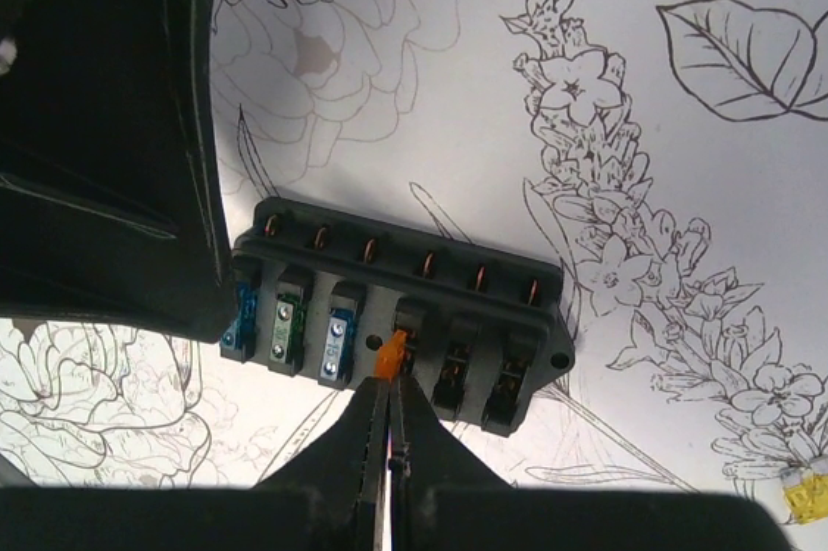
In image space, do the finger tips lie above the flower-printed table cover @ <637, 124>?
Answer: No.
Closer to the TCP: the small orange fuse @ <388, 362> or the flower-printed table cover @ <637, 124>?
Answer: The small orange fuse — that one's closer.
